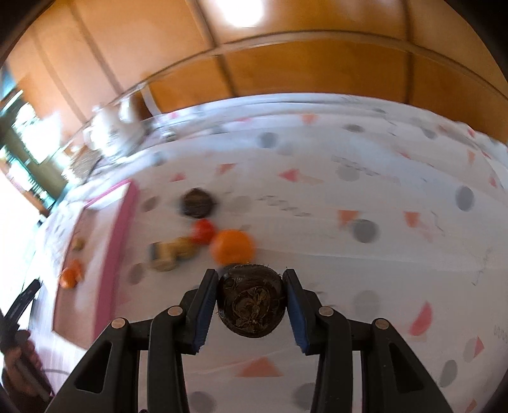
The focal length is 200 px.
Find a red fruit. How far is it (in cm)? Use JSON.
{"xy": [203, 230], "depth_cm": 21.2}
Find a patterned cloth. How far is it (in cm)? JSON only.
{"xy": [383, 201], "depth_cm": 19.1}
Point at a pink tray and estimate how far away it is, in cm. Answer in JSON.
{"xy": [99, 251], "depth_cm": 27.0}
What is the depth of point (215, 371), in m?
0.14
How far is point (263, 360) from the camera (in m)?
0.14
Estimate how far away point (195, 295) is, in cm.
8.8
